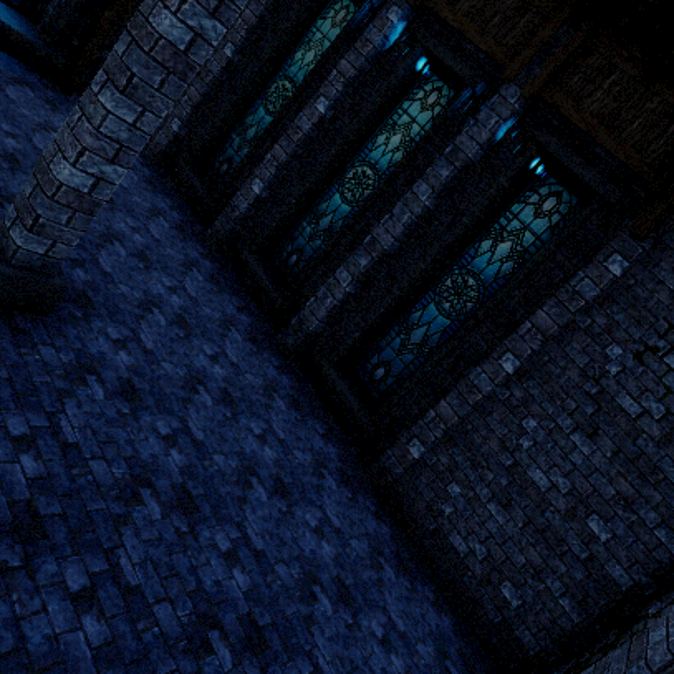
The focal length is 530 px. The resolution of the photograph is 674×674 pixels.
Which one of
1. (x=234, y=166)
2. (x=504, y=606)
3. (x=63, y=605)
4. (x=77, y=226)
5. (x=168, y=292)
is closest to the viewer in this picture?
(x=63, y=605)

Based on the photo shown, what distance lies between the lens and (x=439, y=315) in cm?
867

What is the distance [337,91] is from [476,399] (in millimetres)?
6202

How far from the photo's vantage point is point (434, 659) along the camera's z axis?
20.2ft

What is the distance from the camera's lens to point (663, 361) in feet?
20.8

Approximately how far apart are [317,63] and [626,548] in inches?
388

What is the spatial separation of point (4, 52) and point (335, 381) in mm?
9142

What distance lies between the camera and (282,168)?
1057 cm

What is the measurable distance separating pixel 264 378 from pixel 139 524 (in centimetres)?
386

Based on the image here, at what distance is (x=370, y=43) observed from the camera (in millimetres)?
9721

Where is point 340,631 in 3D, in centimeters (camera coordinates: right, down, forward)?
(6, 316, 551)

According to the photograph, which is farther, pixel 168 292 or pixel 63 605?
pixel 168 292

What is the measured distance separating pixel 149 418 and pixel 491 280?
17.4ft

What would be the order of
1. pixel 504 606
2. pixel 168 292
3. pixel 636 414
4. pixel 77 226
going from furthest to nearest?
pixel 168 292, pixel 504 606, pixel 636 414, pixel 77 226

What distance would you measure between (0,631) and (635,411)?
22.1ft

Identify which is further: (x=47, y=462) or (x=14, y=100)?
(x=14, y=100)

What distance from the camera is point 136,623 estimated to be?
13.8 ft

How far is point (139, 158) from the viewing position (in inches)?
485

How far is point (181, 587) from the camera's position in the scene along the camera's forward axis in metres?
4.72

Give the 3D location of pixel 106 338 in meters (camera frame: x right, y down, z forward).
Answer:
(-2.69, 0.05, 6.72)

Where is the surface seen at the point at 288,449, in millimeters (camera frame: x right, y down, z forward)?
(-634, 1613, 7535)

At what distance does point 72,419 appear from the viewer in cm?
540

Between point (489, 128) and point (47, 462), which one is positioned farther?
point (489, 128)
